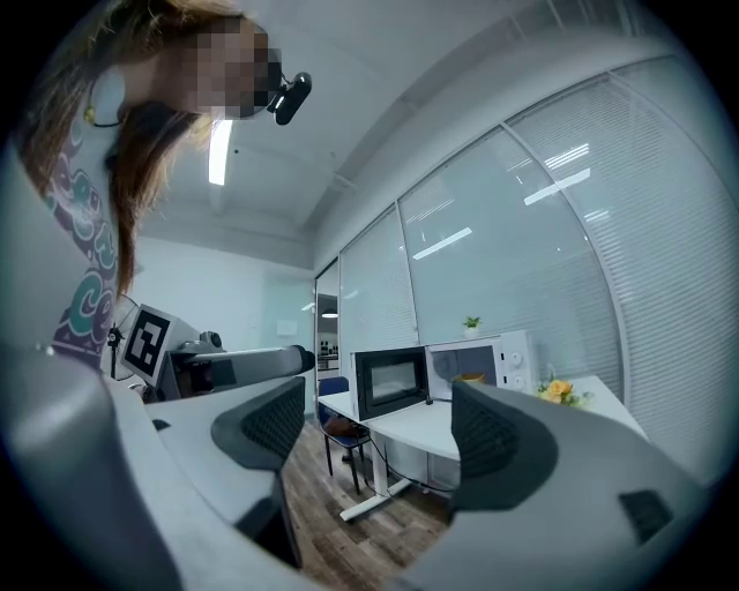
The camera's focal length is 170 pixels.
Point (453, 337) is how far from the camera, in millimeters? 948 millimeters
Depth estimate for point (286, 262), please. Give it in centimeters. 277.1 centimeters
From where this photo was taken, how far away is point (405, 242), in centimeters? 136.9 centimeters
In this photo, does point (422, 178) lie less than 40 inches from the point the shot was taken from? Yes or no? no
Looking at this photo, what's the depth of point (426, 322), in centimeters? 111.0 centimeters
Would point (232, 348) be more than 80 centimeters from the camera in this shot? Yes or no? yes
